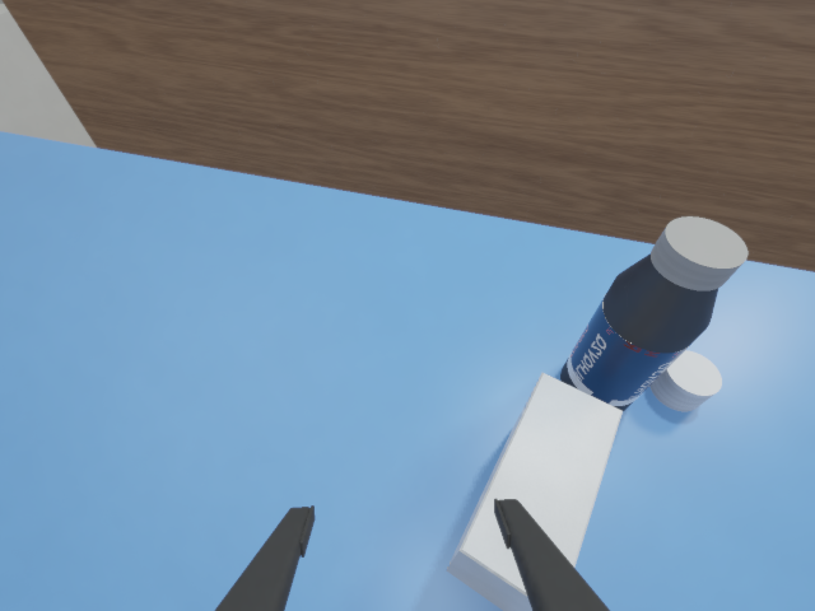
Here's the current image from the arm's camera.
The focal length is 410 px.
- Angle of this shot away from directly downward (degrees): 38
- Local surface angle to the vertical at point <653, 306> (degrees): 20
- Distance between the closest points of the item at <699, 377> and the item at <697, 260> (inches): 0.5
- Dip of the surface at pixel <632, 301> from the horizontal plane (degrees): 70
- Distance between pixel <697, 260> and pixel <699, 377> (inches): 4.6
